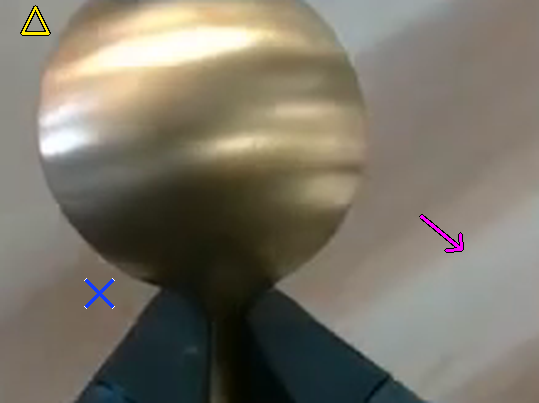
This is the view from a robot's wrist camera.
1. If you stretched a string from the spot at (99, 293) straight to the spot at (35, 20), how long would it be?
5.2 cm
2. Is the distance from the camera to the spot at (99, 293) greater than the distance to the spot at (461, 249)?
no
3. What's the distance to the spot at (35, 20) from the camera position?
13.9 cm
